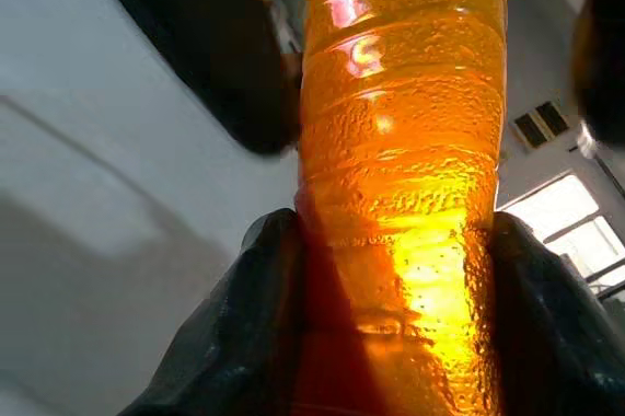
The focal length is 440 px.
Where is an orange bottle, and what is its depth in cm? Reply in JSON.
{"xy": [397, 392], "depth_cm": 7.0}
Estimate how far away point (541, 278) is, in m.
0.069
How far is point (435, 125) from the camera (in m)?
0.081
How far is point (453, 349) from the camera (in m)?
0.070
